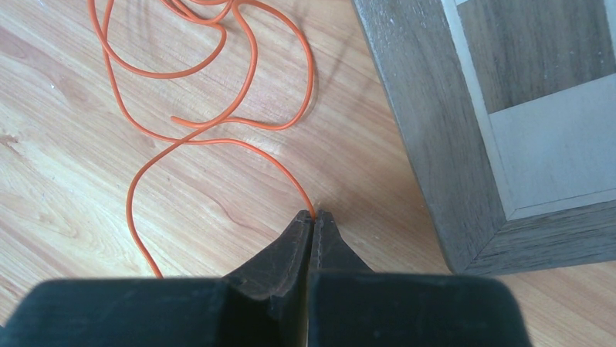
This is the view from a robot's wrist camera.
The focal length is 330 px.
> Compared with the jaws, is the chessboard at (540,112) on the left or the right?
Aligning the TCP with the chessboard at (540,112) requires a shift to the right.
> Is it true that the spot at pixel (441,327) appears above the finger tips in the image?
No.
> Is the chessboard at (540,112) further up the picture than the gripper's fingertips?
Yes.
